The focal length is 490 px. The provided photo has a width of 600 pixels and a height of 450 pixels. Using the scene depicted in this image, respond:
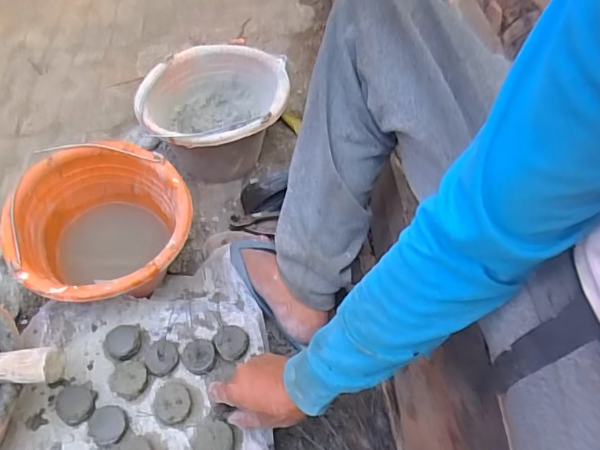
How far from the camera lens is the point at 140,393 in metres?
0.604

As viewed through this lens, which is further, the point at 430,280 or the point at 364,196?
the point at 364,196

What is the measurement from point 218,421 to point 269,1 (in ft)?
3.470

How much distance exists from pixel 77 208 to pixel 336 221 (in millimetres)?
412

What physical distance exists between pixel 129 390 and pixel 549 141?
52.5 centimetres

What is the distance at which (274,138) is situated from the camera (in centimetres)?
96.3

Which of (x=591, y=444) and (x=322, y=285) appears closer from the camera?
(x=591, y=444)

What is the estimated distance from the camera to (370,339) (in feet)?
1.520

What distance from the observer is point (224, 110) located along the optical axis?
94.1 cm

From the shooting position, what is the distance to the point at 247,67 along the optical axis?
2.948ft

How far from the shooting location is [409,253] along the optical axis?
416 millimetres

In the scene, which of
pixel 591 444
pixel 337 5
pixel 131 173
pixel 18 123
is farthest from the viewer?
pixel 18 123

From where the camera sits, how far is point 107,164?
724mm

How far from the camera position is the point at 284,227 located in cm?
69.2

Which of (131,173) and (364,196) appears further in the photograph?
(131,173)

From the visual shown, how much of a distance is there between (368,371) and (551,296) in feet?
0.583

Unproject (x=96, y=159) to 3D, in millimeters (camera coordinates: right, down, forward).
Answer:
(-317, -102, 718)

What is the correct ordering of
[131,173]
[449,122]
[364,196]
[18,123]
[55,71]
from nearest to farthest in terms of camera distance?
[449,122] → [364,196] → [131,173] → [18,123] → [55,71]

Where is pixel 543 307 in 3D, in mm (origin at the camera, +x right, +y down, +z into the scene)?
(187, 63, 410)

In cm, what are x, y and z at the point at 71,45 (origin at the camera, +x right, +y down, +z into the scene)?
(-56.5, -44.1, 112.3)

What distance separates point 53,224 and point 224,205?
0.957 feet

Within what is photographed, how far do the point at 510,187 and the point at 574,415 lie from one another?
165 millimetres

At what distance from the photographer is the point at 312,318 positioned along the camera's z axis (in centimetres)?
69.1
